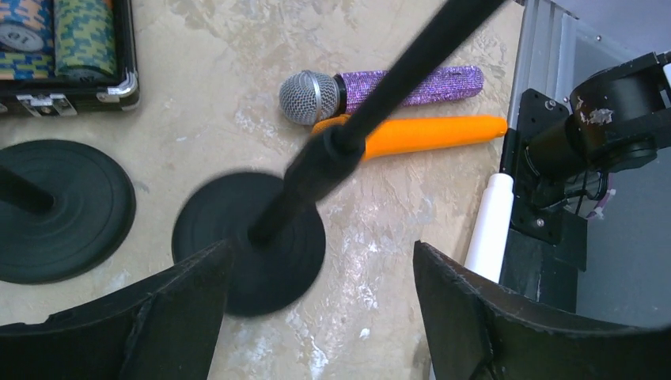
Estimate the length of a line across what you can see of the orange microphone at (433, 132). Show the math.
Physical size ≈ 3.1 cm
Edges: (431, 118), (436, 148)
Size in the image = √((436 - 431)² + (148 - 118)²) = 30 px
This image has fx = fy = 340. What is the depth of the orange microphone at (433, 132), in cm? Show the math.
Distance from the camera = focal length × physical size / size in the image = 340 × 3.1 / 30 = 35.1 cm
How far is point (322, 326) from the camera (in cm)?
29.1
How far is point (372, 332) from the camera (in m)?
0.302
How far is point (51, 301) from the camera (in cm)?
24.1
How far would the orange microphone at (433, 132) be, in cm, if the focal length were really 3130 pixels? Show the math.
Distance from the camera = focal length × physical size / size in the image = 3130 × 3.1 / 30 = 323.4 cm
